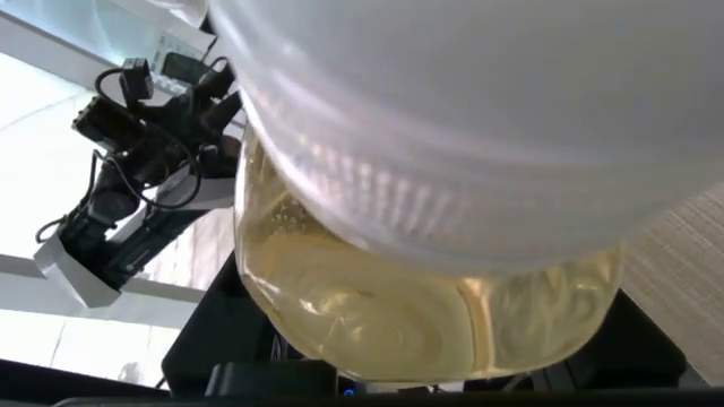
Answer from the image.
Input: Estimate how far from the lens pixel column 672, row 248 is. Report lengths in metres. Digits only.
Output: 0.268
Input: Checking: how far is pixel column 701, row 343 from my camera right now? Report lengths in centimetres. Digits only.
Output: 23.9
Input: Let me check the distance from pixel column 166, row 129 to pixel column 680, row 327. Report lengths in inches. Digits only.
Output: 20.4
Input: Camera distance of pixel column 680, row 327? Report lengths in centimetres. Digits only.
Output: 24.9
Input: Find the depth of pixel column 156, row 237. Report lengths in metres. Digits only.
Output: 0.480
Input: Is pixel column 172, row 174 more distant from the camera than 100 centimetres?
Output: no
